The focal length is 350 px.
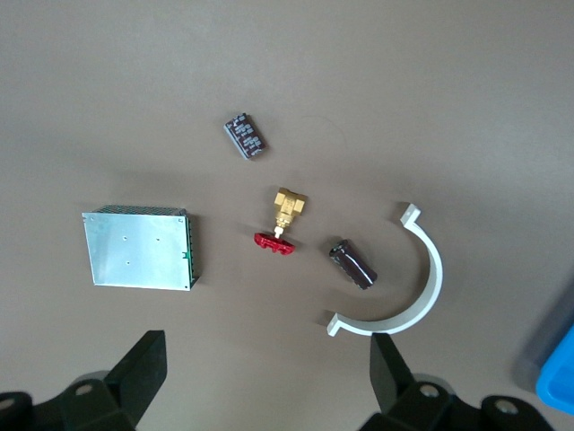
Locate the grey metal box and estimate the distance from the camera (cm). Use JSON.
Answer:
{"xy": [139, 247], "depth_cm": 42.6}

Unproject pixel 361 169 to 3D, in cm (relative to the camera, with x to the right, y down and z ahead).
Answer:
(8.6, -6.0, 41.8)

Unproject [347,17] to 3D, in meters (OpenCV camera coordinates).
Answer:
(0.062, -0.218, 0.373)

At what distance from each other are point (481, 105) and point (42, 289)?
625 mm

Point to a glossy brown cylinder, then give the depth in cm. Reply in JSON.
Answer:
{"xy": [352, 263], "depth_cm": 42.3}

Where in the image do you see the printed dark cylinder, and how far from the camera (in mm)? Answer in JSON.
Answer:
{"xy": [244, 136], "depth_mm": 389}

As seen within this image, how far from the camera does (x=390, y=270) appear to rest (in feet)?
1.48

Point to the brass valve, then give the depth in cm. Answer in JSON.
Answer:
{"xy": [284, 215], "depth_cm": 41.4}

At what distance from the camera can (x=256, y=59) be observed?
39.1cm

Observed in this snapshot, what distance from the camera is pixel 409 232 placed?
0.43m

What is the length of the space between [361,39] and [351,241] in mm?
233

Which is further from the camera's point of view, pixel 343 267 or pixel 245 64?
pixel 343 267

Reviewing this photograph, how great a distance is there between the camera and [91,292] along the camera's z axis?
492 millimetres

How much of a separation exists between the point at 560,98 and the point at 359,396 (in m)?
0.46

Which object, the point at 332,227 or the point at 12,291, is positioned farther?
the point at 12,291

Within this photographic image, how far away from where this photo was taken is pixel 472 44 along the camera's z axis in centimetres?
37.1

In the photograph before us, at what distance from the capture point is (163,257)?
0.43m

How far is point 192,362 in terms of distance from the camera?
0.51 m

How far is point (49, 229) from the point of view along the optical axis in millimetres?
469

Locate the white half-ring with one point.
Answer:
(436, 279)

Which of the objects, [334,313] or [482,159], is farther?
[334,313]

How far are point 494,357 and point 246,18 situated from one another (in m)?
0.54
